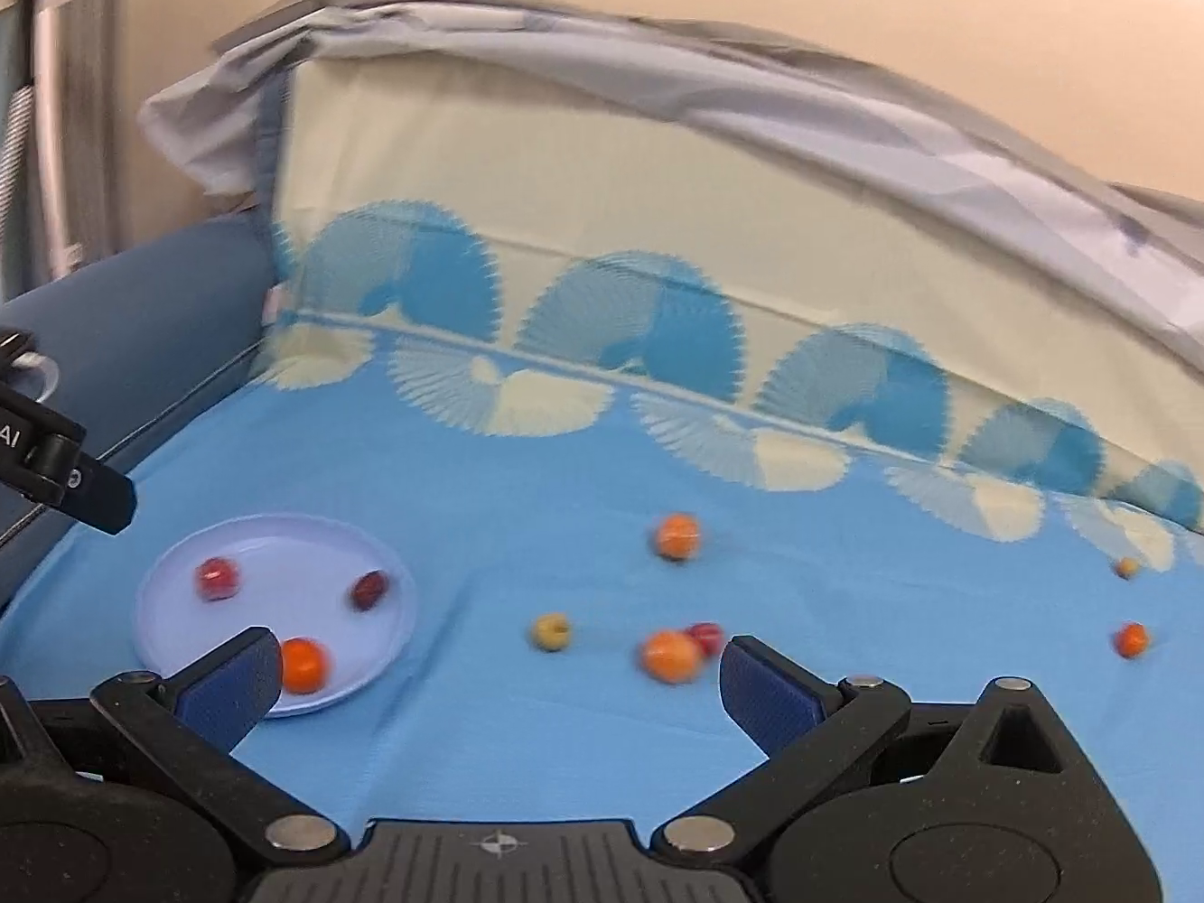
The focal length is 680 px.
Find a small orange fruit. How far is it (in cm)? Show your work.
Location: (670, 657)
Opposite edges: (640, 656), (703, 656)
Size in the image = 703 - 640 = 63 px
Physical size ≈ 4.3 cm
Depth = focal length × physical size / size in the image = 680 × 4.3 / 63 = 46.4 cm
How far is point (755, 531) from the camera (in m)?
0.604
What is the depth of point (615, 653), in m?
0.468
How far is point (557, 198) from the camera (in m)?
0.737
